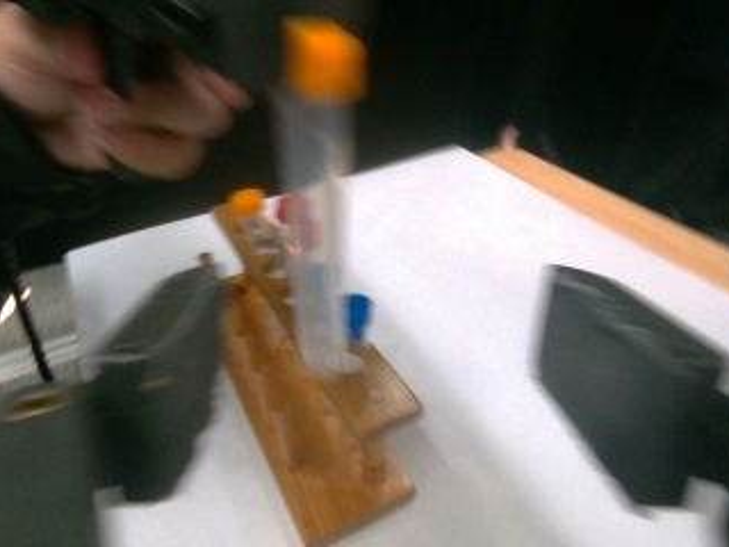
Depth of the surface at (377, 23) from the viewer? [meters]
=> 1.280
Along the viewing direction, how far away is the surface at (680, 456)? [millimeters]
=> 68
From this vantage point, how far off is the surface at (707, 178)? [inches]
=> 57.5
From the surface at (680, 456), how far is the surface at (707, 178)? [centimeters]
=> 169.7
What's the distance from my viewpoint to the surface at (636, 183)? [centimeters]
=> 152.3
